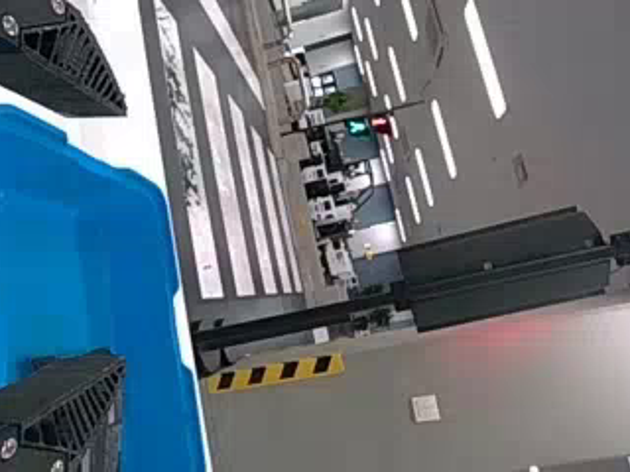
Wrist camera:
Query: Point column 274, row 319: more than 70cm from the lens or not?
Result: Yep.
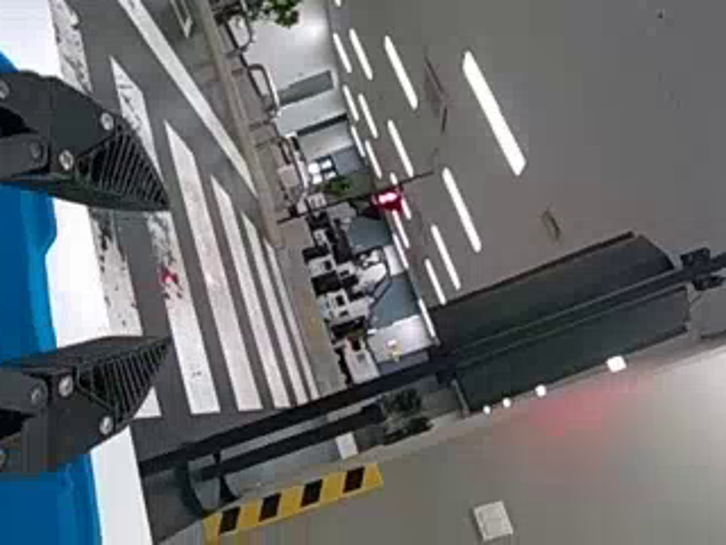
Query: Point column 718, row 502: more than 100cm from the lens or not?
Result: Yep.
